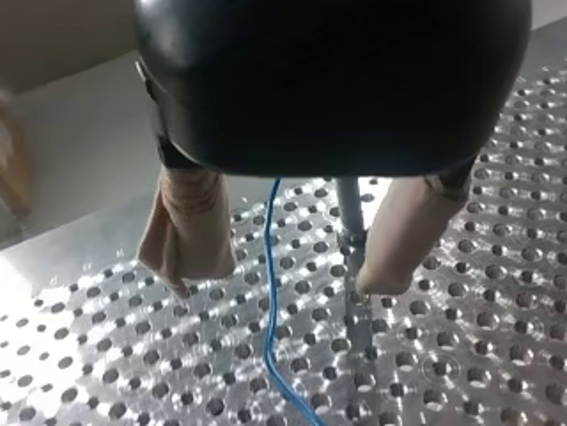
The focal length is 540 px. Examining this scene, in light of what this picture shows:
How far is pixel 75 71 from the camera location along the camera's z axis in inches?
88.83

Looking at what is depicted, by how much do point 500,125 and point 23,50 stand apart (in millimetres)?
2210

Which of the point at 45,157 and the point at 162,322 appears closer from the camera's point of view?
the point at 162,322

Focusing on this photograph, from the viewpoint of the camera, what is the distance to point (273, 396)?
224 millimetres

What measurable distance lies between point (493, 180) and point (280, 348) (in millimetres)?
150

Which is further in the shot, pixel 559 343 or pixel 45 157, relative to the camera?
pixel 45 157

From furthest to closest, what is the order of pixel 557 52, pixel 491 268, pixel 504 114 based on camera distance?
pixel 557 52, pixel 504 114, pixel 491 268

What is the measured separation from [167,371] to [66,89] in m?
2.18

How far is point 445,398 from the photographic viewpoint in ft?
0.69

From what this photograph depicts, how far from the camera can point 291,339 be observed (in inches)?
9.58

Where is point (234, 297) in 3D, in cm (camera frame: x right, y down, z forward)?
(-2.5, 4.2, 26.9)

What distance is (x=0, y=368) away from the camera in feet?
0.87

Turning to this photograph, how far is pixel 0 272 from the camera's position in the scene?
32.0 cm

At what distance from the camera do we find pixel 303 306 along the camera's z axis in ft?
0.84

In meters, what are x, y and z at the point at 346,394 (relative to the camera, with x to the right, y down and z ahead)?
(0.026, 0.074, 0.218)

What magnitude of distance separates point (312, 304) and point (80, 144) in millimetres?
1744

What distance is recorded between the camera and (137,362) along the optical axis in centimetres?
25.1
